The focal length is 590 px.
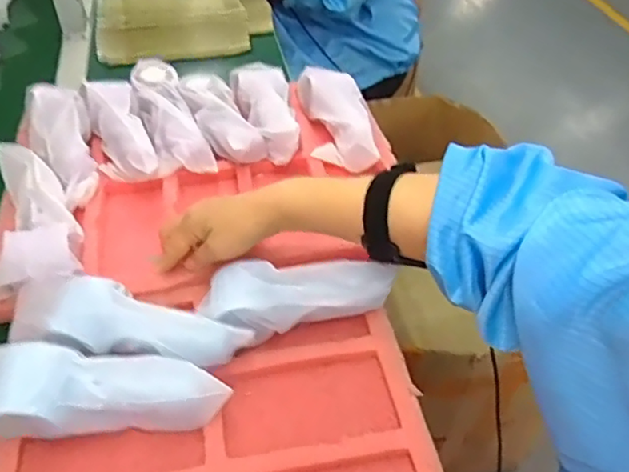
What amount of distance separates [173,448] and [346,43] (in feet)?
3.12

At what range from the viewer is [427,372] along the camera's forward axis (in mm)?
808

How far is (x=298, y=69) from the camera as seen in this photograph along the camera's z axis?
1.21 m

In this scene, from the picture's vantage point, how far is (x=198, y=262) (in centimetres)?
55.1

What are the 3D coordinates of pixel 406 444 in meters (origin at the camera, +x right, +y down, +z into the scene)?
(0.071, 0.162, 0.456)

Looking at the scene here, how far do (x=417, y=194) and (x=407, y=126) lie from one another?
0.81 m

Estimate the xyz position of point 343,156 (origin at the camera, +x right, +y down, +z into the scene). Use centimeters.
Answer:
(3.3, -9.1, 67.5)

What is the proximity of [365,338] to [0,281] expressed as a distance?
1.057 ft

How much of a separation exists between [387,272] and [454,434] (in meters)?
0.55

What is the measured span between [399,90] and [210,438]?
1148mm

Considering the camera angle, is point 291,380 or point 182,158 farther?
point 182,158

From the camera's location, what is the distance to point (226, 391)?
457 millimetres

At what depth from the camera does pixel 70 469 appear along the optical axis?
1.455ft

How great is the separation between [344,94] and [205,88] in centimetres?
17.6

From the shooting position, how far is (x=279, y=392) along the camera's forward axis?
0.50 meters

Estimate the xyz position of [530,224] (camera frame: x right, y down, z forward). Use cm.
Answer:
(13.7, -0.7, 37.4)

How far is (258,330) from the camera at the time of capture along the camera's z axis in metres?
0.50

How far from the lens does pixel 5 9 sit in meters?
1.00

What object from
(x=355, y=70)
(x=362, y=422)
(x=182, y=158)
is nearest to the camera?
(x=362, y=422)

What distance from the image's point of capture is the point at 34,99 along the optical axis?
68.2 cm

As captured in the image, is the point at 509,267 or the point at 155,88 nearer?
the point at 509,267

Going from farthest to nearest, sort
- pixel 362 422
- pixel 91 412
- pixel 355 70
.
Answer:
pixel 355 70
pixel 362 422
pixel 91 412

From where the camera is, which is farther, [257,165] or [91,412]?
[257,165]
